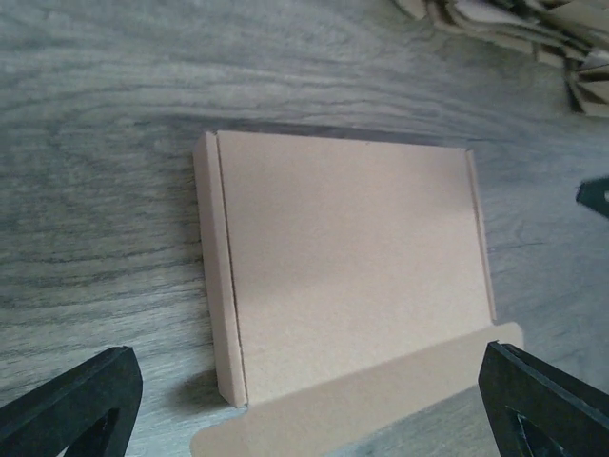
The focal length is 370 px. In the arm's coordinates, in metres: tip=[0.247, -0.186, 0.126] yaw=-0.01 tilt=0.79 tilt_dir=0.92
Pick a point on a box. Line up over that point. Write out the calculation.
Box: at (352, 308)
Spot straight below the gripper: (195, 333)
Offset right in the image ≈ 0.077 m
Offset up in the image ≈ 0.011 m
Image right, in the arm's axes = (cos(yaw), sin(yaw)) = (cos(-0.01), sin(-0.01)) = (1.000, -0.010)
Image up, in the arm's axes = (-sin(yaw), cos(yaw)) = (0.010, 1.000)
Move = offset right · image right + offset up · image up = 0.077 · (1.000, -0.010) + 0.011 · (0.010, 1.000) = (0.077, 0.010) m
Target = tip + move = (0.247, -0.186) + (0.077, 0.010) = (0.324, -0.176) m
Length of the move = √(0.077² + 0.010²) = 0.078 m
Lined up before moving (within 0.02 m)? 0.078 ≥ 0.02, so no
